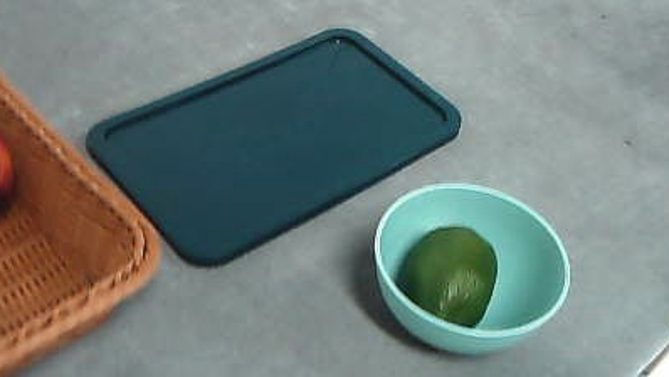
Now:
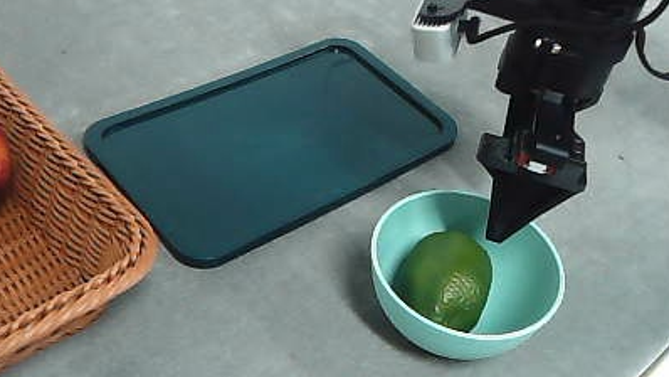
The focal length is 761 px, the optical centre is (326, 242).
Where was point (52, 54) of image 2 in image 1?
[53, 54]
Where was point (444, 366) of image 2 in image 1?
[450, 361]
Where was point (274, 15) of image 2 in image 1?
[275, 7]
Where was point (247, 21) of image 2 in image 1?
[248, 13]
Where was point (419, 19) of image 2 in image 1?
moved
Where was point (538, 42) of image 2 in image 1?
moved
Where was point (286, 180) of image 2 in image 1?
[289, 176]
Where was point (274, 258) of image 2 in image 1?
[279, 255]
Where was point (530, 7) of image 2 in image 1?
moved
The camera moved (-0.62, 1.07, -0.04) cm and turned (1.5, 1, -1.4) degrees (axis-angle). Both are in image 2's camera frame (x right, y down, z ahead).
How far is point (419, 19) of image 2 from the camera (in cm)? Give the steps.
In image 1: it moved, so can't triangulate
Estimated depth ≈ 42.6 cm
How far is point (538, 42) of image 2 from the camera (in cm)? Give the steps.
In image 1: it moved, so can't triangulate
Estimated depth ≈ 42.3 cm
